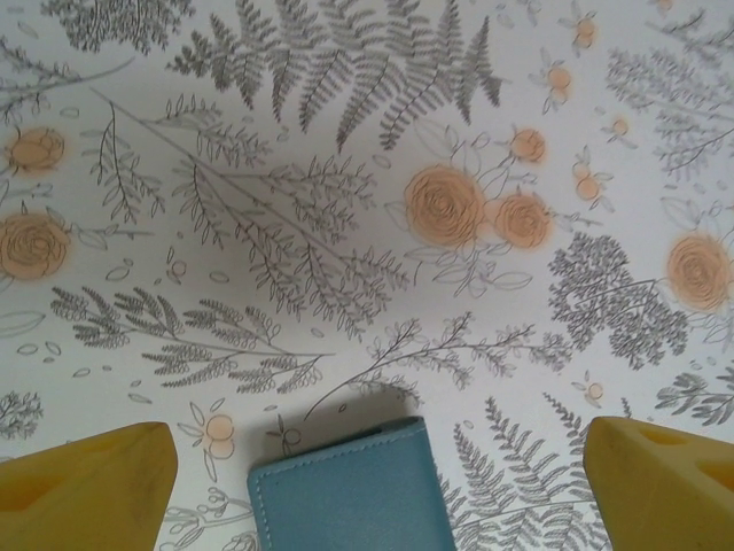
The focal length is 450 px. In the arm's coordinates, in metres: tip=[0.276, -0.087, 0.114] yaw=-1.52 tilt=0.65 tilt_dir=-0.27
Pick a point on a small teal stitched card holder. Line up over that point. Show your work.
Small teal stitched card holder: at (362, 493)
Spot straight below the gripper: (323, 395)
Error right in the picture: about 0.013 m
Error up in the picture: about -0.035 m
Picture right, in the arm's axes = (cos(yaw), sin(yaw)) = (cos(-1.52), sin(-1.52)) = (0.051, -0.999)
Picture up, in the arm's axes = (-sin(yaw), cos(yaw)) = (0.999, 0.051)
Move = error right * picture right + error up * picture up = 0.013 * (0.051, -0.999) + (-0.035) * (0.999, 0.051) = (-0.034, -0.015) m
Target = tip + move = (0.276, -0.087) + (-0.034, -0.015) = (0.242, -0.102) m
Distance to move = sqrt((-0.034)^2 + (-0.015)^2) = 0.037 m
Lined up already (within 0.02 m)? 0.037 >= 0.02, so no
